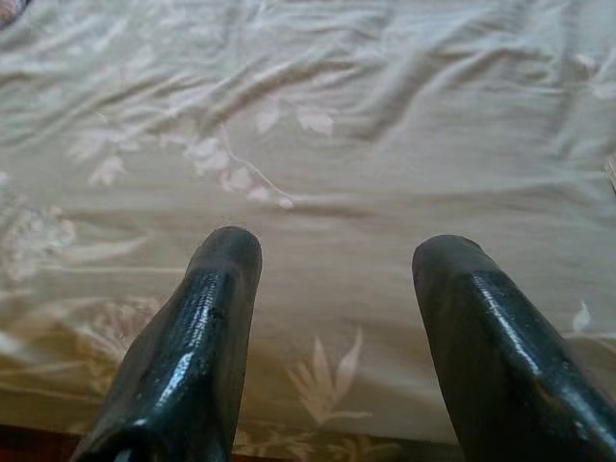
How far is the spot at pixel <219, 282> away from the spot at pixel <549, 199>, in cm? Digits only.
28
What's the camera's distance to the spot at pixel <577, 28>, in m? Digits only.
0.36
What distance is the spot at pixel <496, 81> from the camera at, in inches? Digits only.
13
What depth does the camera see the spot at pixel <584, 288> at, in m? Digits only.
0.24
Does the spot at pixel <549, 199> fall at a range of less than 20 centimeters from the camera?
No.
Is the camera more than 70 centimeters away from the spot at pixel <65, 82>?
No.
